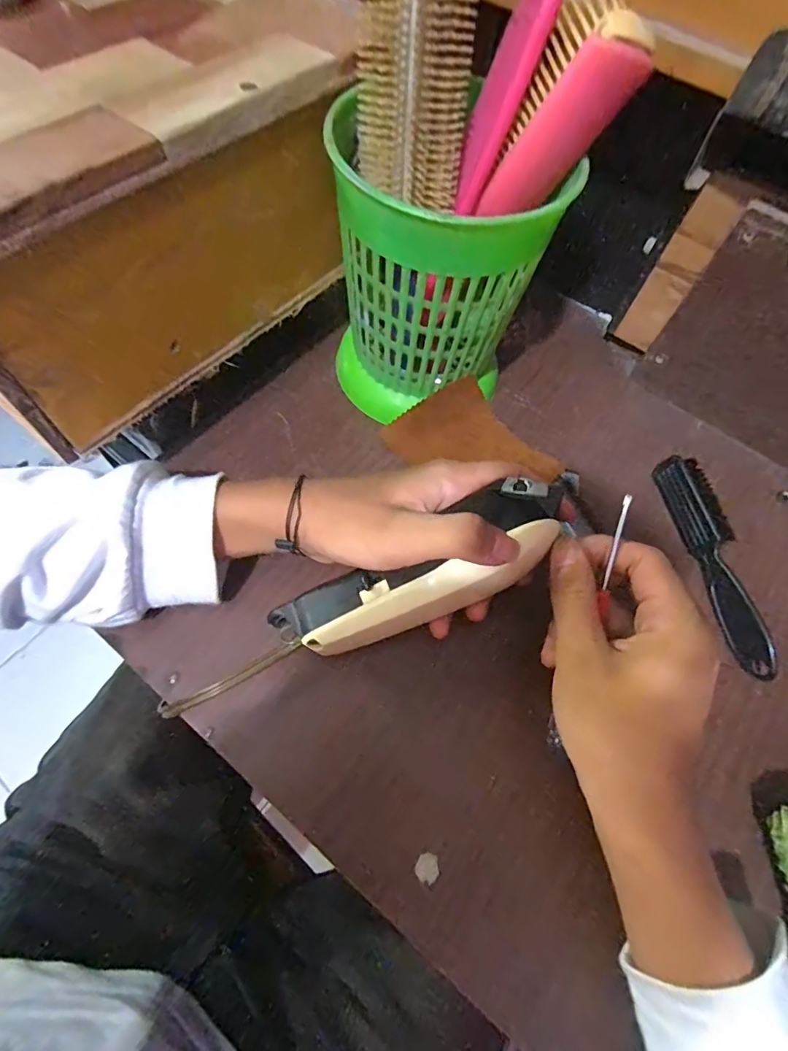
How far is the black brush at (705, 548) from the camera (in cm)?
29.4
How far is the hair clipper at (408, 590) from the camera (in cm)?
24.1
